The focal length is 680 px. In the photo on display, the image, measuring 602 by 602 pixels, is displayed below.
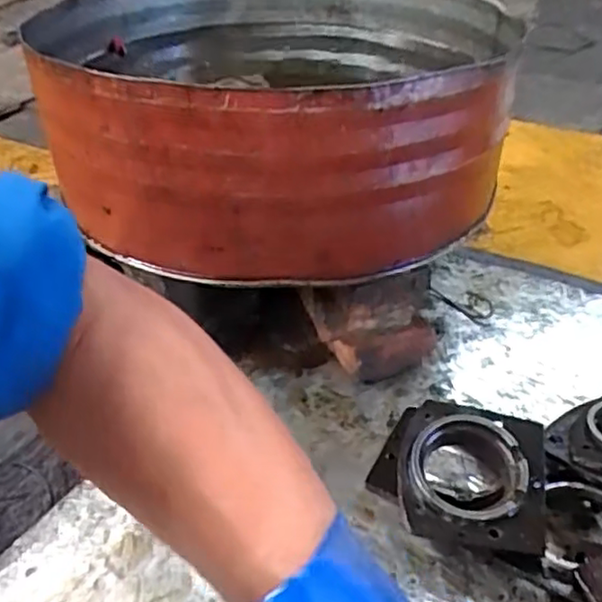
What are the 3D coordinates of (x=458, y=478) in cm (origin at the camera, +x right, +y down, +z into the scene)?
(17.2, 19.4, 73.1)

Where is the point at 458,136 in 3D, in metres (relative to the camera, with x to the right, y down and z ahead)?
(0.151, -0.157, 0.655)

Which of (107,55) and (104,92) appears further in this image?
(107,55)

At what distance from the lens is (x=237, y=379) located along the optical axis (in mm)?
295

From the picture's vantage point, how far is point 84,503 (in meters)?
0.69

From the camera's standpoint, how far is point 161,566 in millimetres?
646

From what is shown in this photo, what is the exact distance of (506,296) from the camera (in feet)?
3.15

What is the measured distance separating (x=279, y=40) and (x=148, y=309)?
2.286 feet

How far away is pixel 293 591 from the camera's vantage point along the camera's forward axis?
19.3cm

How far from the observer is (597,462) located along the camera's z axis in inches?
27.57

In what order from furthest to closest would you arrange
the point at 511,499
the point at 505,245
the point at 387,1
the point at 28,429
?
the point at 505,245 > the point at 387,1 > the point at 28,429 > the point at 511,499

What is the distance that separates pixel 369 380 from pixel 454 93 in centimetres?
35.3

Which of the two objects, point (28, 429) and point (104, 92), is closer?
point (104, 92)

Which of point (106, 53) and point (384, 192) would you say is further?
point (106, 53)

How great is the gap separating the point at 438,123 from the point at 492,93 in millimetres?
64

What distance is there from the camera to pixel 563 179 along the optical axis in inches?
49.42

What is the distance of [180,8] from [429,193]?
41.7 centimetres

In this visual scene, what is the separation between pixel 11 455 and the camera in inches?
29.18

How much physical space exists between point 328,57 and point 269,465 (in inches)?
29.75

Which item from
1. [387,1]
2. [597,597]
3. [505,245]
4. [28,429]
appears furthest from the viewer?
[505,245]

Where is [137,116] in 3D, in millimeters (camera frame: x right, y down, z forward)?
(-138, -155, 584)

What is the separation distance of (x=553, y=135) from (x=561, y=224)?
1.010 feet

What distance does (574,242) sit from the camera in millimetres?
1140
